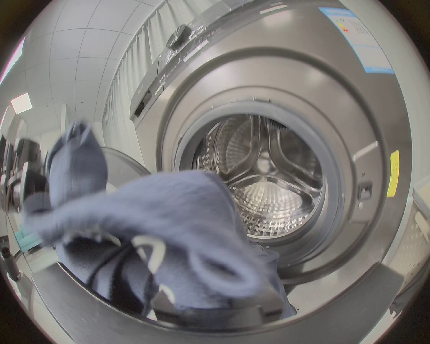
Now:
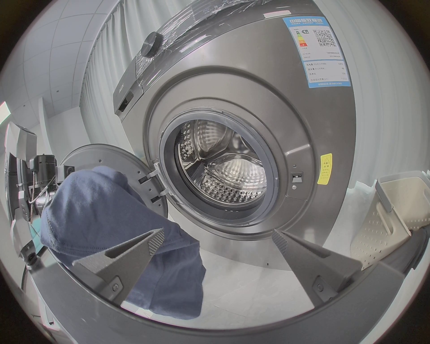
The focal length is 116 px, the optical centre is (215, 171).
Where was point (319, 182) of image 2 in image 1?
[388, 194]
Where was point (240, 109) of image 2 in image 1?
[292, 97]
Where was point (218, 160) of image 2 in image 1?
[240, 184]
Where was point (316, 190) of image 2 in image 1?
[384, 206]
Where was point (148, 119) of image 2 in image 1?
[166, 122]
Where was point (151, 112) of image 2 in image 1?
[170, 114]
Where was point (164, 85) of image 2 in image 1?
[189, 78]
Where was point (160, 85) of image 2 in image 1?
[184, 78]
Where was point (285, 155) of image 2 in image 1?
[352, 159]
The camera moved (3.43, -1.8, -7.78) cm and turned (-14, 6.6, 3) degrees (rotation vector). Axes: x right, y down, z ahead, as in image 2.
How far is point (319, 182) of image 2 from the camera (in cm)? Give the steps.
Match in image 1: (388, 194)
Lens distortion: too large to triangulate
Estimated depth ~ 15.5 cm
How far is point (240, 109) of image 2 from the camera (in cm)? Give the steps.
Match in image 1: (292, 97)
Lens distortion: too large to triangulate
Estimated depth ~ 17.1 cm
